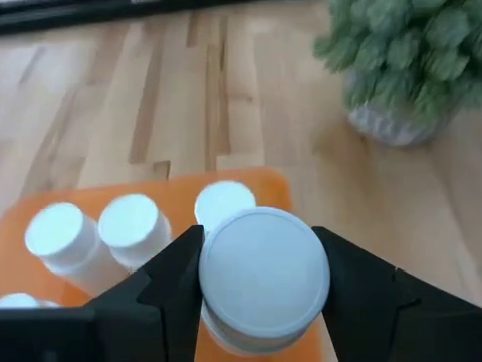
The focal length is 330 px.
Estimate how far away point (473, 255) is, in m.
0.22
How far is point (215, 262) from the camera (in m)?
0.09
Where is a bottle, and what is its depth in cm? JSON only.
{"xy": [133, 222], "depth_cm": 18.7}
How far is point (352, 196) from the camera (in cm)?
26.0
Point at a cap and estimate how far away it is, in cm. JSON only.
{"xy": [264, 273], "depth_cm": 8.7}
